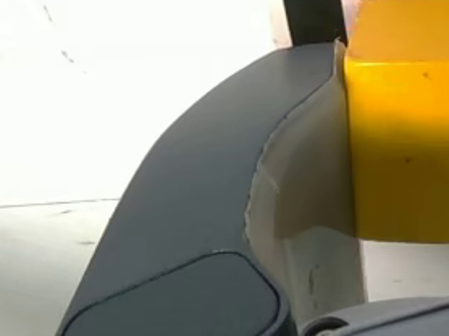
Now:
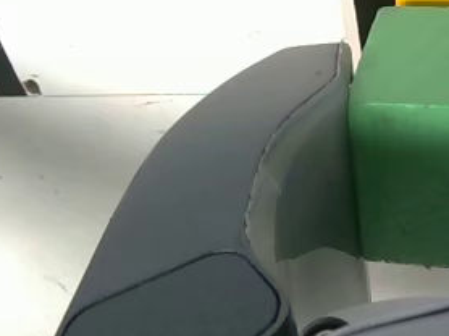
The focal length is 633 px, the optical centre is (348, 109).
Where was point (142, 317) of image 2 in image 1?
on the gripper
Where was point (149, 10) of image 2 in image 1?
[57, 109]
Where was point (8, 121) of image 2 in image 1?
out of view
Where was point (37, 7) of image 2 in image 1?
out of view
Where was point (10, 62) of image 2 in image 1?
out of view
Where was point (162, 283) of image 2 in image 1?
on the gripper
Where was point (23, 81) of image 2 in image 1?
out of view
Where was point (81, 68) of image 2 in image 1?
out of view
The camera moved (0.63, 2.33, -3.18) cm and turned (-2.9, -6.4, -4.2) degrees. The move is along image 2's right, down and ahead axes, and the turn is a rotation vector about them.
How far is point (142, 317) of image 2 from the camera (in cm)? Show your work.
In image 1: it moves with the camera, so can't triangulate
Estimated depth ≈ 6.9 cm
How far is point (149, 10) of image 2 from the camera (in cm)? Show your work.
In image 1: (57, 109)
Lens distortion: small
Corrected for the turn = (57, 109) rotated by (2.9, 6.4, 4.2) degrees = (140, 60)
Disparity in y = 60 − 10 = 50 px
Pixels from centre = 60 − 109 = -49 px
Depth = (focal length × move down − pixels from centre × move ahead) / disparity = (633 × 2.33 − (-49) × (-3.18)) / 50 = (1474.89 − 155.82) / 50 = 1319.07 / 50 = 26.4 cm
